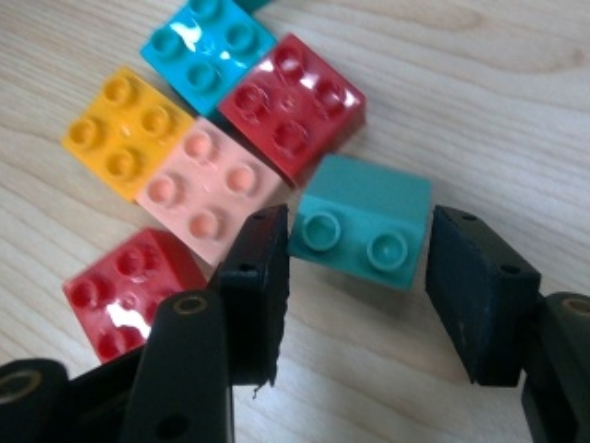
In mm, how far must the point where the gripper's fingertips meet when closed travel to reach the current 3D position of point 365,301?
23

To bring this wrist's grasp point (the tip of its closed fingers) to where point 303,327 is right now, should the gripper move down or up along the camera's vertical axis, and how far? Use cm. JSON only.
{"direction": "down", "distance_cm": 2.7}

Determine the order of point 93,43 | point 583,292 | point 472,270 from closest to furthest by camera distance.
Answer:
point 472,270 → point 583,292 → point 93,43

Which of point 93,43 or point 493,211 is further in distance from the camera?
point 93,43

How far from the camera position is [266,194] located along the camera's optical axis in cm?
11.2

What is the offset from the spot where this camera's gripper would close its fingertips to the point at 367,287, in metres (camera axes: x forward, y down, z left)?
(0.012, 0.014, -0.007)

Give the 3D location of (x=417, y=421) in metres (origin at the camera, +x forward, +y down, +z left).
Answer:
(0.116, 0.059, -0.036)

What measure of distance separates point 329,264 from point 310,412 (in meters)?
0.060

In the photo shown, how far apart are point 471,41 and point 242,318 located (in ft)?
0.377

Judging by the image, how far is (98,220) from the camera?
0.143m

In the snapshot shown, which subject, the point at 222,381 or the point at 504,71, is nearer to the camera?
the point at 222,381

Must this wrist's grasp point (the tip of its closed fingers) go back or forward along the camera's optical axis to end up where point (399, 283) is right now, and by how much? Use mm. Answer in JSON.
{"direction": "back", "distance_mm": 26}

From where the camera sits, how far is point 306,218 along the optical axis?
0.282 feet

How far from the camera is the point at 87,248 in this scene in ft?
0.466

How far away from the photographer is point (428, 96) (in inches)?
5.02

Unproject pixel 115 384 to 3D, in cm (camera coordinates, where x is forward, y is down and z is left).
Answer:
(6.7, 2.7, 2.9)

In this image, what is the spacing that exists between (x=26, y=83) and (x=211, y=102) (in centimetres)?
8.4

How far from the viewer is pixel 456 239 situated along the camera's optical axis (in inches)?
3.24

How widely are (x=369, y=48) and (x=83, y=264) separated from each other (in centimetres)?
12.2

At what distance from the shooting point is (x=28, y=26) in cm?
15.8

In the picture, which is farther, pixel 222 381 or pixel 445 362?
pixel 445 362

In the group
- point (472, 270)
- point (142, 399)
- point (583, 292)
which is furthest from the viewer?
point (583, 292)

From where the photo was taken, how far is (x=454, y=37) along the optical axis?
12.8 centimetres

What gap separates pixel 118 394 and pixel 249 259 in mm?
31

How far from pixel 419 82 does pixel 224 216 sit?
0.077 m

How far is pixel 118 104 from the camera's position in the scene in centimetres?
12.2

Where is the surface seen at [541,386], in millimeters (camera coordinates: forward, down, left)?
(65, 28, -42)
